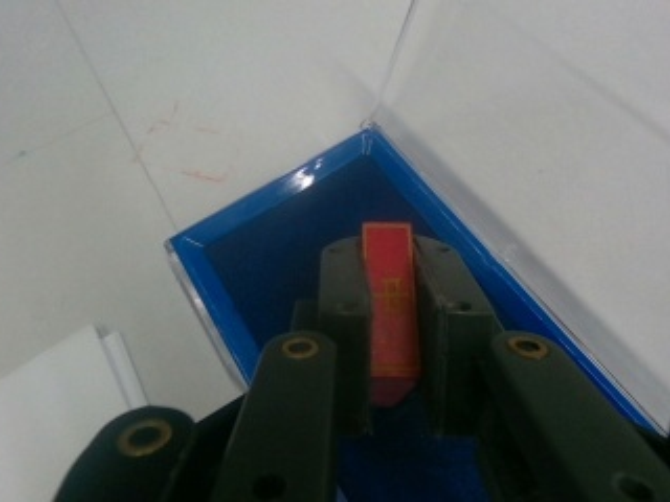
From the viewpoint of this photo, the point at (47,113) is 20.7 centimetres away.
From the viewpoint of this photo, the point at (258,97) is 20.0 centimetres away.
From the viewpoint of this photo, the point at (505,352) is 6.9 centimetres away.
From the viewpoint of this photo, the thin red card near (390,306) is 9.3 centimetres away.
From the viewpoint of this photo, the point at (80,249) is 17.3 centimetres away.
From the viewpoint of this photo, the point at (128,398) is 14.5 centimetres away.
